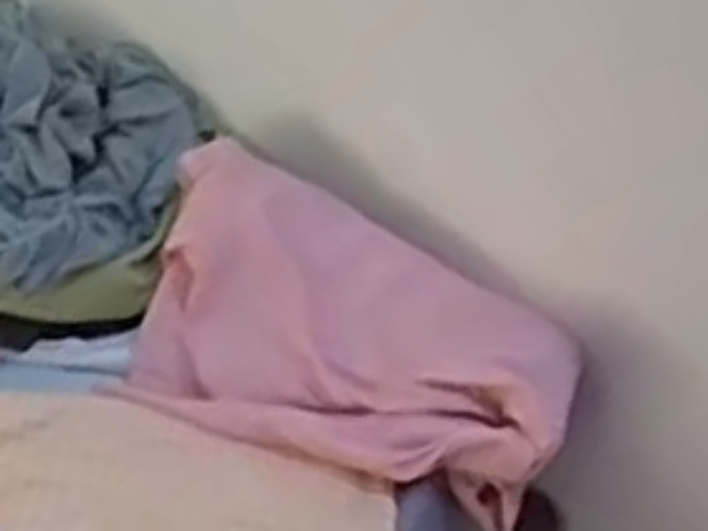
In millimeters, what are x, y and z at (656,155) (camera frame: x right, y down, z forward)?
(161, -59, 818)

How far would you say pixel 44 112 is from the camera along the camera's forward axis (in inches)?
38.53

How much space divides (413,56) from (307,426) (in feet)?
0.773

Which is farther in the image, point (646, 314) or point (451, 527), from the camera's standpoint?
point (646, 314)

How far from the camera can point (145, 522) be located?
802mm

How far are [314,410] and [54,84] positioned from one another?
0.957ft

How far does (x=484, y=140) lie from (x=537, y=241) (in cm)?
10.2

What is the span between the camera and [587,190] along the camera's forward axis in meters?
0.906

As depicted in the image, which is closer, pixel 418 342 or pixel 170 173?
pixel 418 342

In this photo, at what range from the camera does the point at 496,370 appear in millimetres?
892

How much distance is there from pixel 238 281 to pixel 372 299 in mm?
79

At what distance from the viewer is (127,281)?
936 mm

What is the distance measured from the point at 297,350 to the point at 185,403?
0.071 meters

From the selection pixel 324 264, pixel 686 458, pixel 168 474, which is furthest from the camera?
pixel 686 458

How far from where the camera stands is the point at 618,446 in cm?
110.6

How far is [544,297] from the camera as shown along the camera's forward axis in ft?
3.421

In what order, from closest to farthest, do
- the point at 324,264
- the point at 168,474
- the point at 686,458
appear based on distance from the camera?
the point at 168,474
the point at 324,264
the point at 686,458

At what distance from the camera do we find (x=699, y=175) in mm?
822

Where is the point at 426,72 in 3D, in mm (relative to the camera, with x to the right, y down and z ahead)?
(44, -117, 929)

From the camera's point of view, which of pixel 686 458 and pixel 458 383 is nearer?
pixel 458 383

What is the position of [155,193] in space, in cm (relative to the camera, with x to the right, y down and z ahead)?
(-12.5, -4.6, 98.2)

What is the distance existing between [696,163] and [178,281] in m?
0.310

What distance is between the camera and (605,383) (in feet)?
3.501
